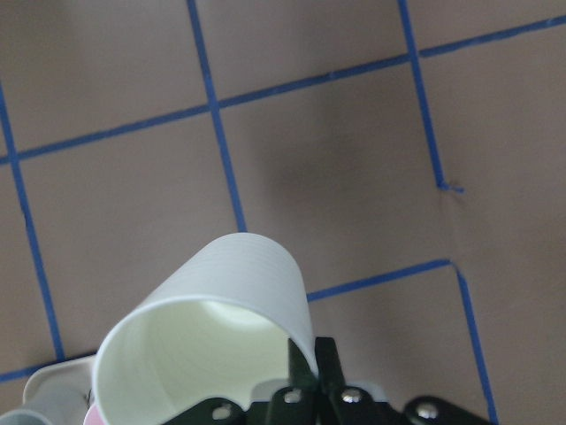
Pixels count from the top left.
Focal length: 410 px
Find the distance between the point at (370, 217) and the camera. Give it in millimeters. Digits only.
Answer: 485
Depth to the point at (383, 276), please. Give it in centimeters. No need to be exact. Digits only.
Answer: 49
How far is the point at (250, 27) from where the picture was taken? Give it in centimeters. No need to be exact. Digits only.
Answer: 48
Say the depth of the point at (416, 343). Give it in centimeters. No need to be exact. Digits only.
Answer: 49
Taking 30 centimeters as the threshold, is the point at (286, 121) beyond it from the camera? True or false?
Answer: True.
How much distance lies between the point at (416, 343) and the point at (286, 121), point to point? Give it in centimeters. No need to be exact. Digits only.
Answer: 31
